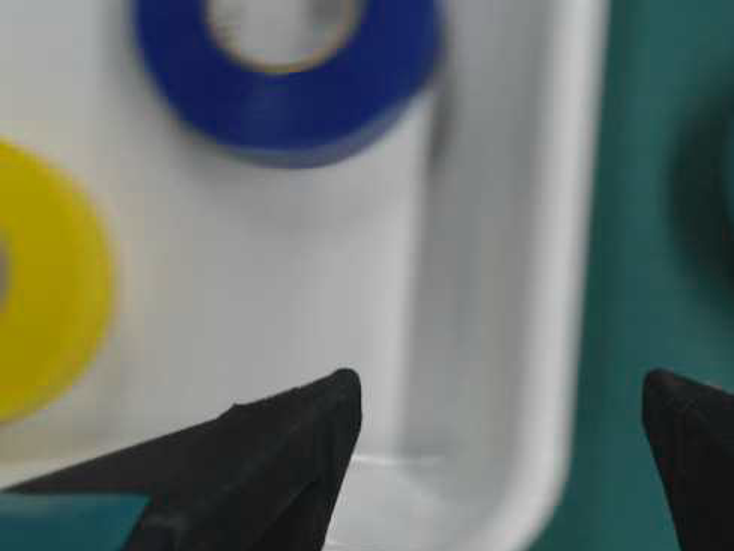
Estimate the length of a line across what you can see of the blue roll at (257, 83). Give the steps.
True size ≈ 6.5 cm
Edges: (157, 83), (423, 83)
Size in pixels = 423 − 157 = 266 px
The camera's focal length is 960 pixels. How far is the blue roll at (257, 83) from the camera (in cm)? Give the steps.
Depth = focal length × true size ÷ size in pixels = 960 × 6.5 ÷ 266 = 23.5 cm
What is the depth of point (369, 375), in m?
0.247
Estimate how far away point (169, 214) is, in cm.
25.1
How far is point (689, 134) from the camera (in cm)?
24.6
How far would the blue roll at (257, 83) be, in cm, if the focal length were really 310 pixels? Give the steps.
Depth = focal length × true size ÷ size in pixels = 310 × 6.5 ÷ 266 = 7.6 cm
